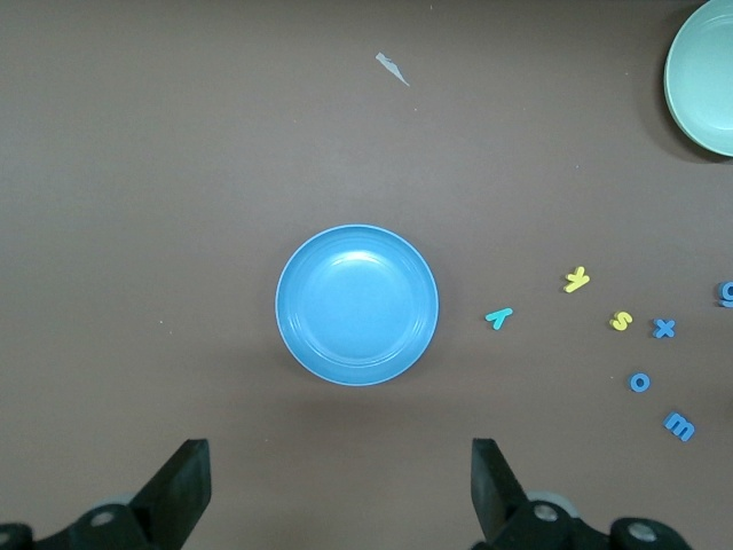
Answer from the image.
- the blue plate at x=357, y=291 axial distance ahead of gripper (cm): 39.5
